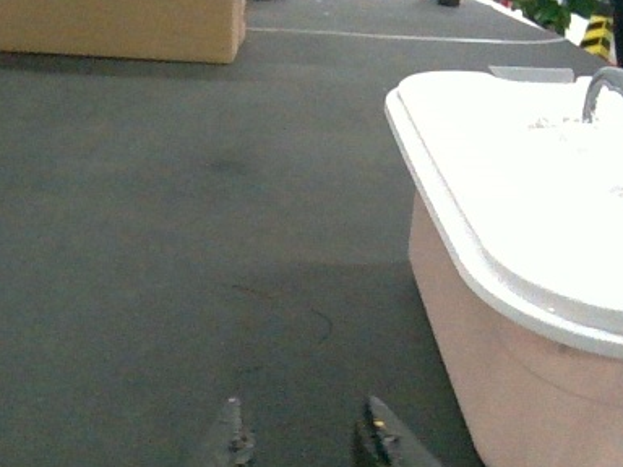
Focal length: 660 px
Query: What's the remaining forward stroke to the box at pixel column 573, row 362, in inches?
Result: 5.7 inches along the approach axis.
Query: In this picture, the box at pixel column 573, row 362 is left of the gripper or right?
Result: My answer: right.
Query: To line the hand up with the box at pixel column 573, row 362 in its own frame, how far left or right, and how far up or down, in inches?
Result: Move 5.3 inches right and 4.1 inches down.
